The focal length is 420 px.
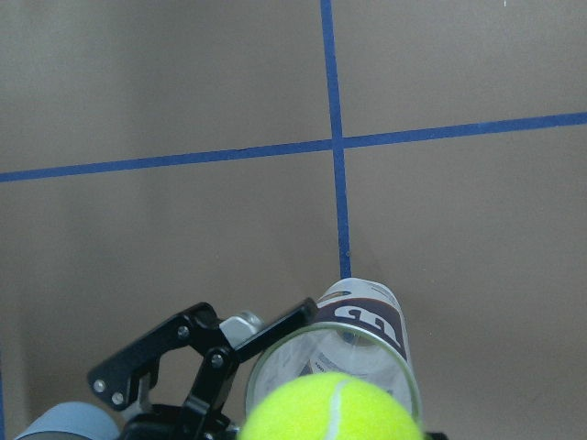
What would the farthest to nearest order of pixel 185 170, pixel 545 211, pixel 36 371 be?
pixel 36 371 → pixel 185 170 → pixel 545 211

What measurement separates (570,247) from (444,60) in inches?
7.66

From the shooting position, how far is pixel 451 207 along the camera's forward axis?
1.234 feet

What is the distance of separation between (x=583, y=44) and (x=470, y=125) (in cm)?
11.0

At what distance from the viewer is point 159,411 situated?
7.33 inches

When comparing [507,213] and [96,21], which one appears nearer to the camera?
[507,213]

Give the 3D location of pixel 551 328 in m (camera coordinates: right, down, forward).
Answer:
(0.220, 0.094, 0.360)

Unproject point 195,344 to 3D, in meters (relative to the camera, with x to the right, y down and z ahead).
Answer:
(-0.044, 0.056, 0.189)

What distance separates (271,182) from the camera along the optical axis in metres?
0.410

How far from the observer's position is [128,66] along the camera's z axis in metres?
0.439

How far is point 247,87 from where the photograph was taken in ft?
1.357

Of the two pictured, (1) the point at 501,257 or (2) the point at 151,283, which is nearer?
(1) the point at 501,257

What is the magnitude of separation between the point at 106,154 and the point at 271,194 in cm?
18.4

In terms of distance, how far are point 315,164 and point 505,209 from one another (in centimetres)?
17.2

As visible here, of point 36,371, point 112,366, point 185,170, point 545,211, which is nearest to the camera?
point 112,366

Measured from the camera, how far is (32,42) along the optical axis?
0.463 metres

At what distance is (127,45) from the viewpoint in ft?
1.442

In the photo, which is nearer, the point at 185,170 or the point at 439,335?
the point at 439,335

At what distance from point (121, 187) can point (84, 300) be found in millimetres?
129

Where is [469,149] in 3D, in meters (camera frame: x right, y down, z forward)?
(0.155, -0.060, 0.373)

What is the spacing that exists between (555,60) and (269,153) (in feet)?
0.857

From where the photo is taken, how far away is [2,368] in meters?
0.479

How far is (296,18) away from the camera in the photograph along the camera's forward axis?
1.321 ft
